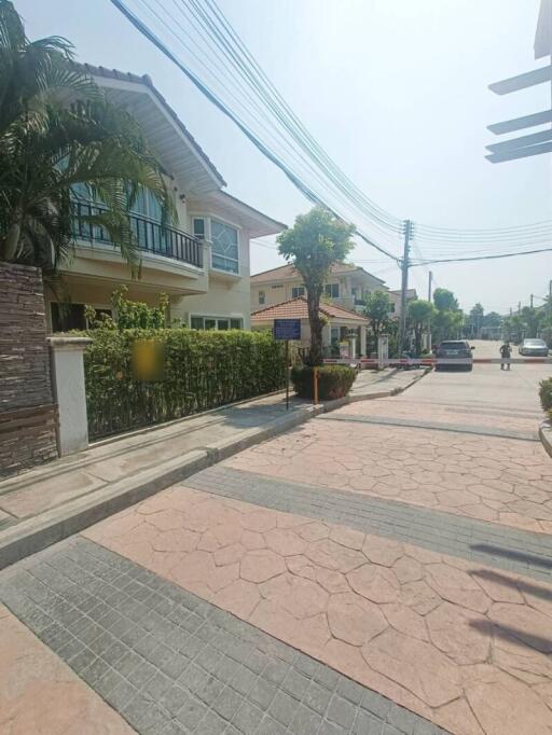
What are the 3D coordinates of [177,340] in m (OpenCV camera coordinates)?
(-1.95, -0.54, 7.03)

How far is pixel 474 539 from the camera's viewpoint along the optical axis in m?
3.19

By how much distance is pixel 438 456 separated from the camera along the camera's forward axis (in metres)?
5.41

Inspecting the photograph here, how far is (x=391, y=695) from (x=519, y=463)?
4337mm

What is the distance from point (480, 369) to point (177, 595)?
911 inches

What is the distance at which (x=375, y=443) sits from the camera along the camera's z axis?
6.12 metres

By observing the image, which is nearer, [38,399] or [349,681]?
[349,681]

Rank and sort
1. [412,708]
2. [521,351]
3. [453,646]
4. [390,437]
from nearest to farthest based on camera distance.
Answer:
[412,708], [453,646], [390,437], [521,351]

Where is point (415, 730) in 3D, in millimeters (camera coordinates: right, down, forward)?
(649, 1687, 1653)

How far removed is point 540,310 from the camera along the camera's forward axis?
55.4 metres

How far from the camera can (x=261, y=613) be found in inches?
93.2

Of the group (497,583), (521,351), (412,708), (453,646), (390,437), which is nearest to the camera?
(412,708)

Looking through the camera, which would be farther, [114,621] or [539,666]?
[114,621]

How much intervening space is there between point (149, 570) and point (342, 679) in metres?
1.66

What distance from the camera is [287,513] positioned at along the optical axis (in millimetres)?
3709

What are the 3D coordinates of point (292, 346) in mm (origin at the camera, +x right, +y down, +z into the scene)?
(636, -800, 13531)

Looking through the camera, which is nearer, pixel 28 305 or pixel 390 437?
pixel 28 305

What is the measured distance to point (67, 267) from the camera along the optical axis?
26.7ft

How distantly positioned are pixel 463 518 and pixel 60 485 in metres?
4.38

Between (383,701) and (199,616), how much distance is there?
1190 mm

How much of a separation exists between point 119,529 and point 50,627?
3.84 feet

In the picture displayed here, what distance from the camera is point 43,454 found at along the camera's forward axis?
15.3 ft

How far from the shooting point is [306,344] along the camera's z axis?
17.6m
